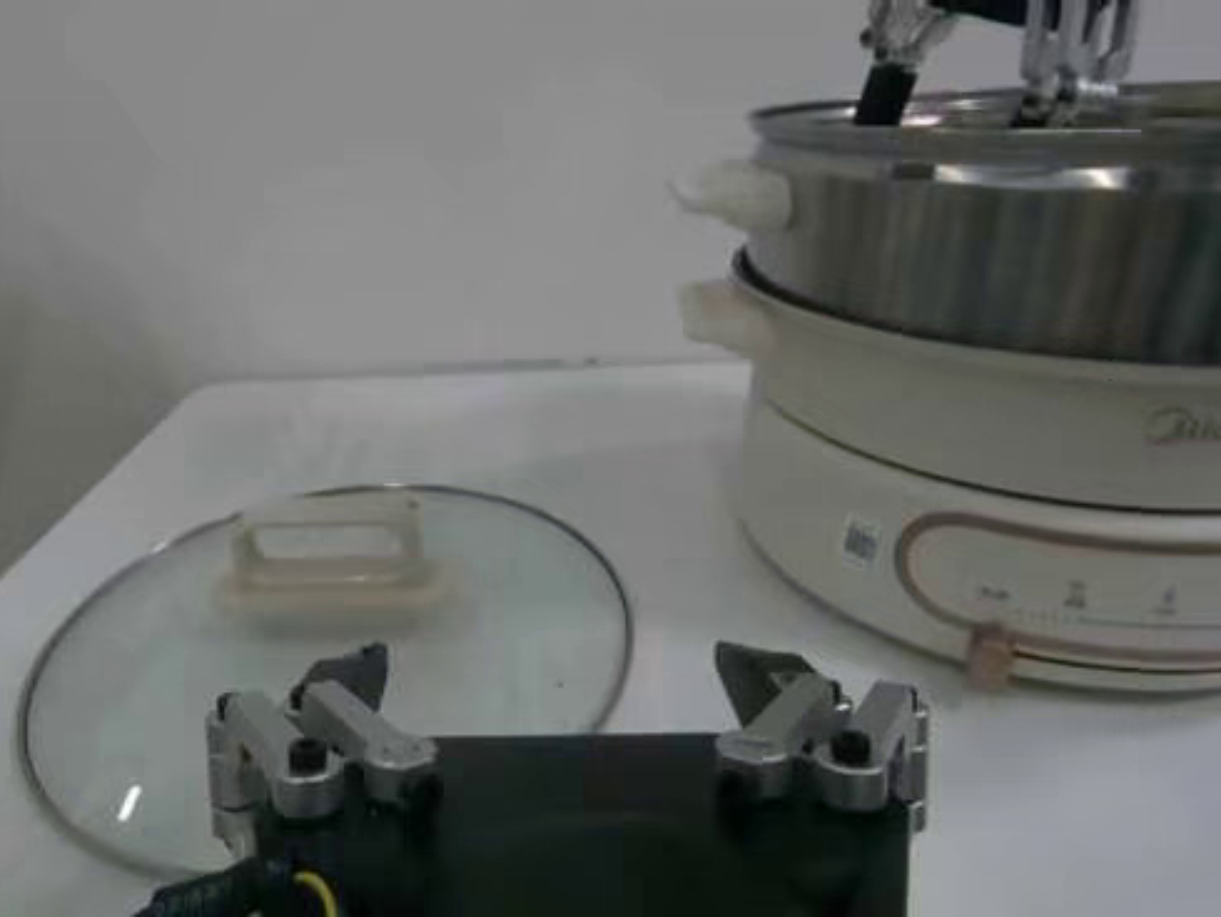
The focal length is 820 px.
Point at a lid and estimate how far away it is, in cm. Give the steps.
Position in the image: (449, 574)
Opposite edges: (23, 766), (598, 553)
Apparent span = √((598 − 23)² + (766 − 553)²) = 613 px
True span ≈ 28.4 cm
Distance from the camera = focal length × true span / apparent span = 820 × 28.4 / 613 = 38.0 cm
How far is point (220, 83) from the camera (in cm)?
64.3
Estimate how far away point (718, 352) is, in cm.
71.6
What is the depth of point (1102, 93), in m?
0.311
